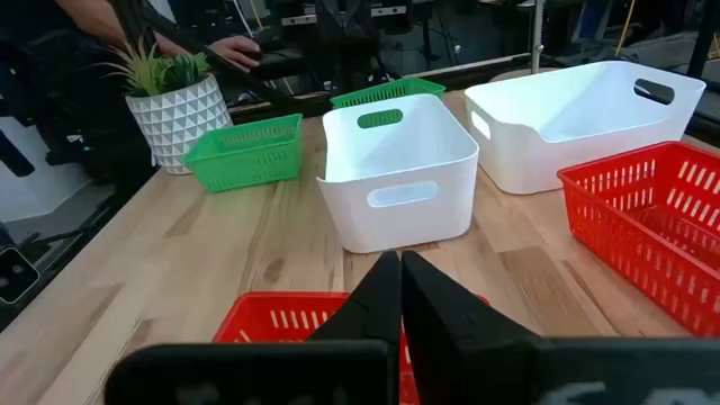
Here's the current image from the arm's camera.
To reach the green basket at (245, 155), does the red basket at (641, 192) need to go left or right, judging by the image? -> Left.
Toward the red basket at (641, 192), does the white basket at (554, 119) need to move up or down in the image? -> Down.
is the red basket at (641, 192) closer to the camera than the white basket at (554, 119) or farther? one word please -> Closer.
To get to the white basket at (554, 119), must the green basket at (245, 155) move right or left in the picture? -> Right.
